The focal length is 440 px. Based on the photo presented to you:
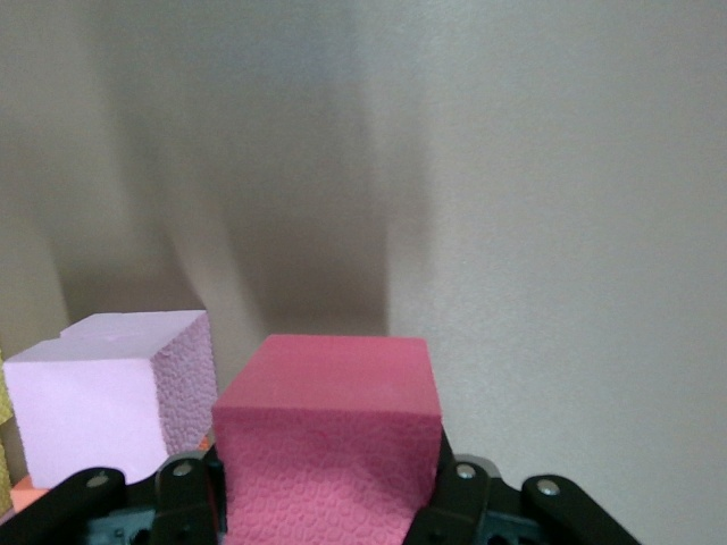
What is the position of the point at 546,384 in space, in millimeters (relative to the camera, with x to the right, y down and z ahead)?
(94, 56, 229)

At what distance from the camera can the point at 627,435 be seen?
0.234m

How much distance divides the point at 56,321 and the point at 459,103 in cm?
23.4

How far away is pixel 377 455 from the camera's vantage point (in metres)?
0.114

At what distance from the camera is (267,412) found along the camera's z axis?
4.45 inches

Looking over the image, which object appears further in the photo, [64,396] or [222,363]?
[222,363]

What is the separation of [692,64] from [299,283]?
7.95 inches

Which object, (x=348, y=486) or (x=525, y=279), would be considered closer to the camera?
(x=348, y=486)

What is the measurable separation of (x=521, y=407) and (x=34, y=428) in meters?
0.225

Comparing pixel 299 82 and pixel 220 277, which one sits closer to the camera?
pixel 299 82

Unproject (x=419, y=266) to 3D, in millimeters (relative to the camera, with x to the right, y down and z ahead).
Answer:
(26, -5, 217)

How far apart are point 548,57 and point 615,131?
4.5cm

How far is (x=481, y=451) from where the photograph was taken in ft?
0.788

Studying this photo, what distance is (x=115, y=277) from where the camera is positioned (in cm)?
22.5

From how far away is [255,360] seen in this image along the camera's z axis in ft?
0.469

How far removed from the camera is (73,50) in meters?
0.199

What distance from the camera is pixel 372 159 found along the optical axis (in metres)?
0.205
